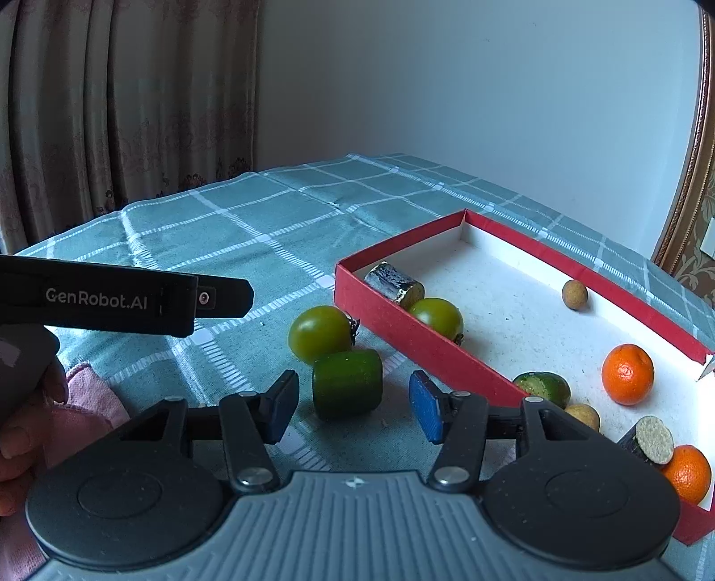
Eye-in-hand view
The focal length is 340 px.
Question: What is the length of the dark foil-like cylinder at its widest or tallest, whichever is longer?
Answer: 3.5 centimeters.

Question: Ranking the dark green fruit and the dark foil-like cylinder by distance from the camera, which comes out farther?
Answer: The dark foil-like cylinder.

Question: Estimate depth: the teal checked tablecloth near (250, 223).
Answer: 32.7 centimeters.

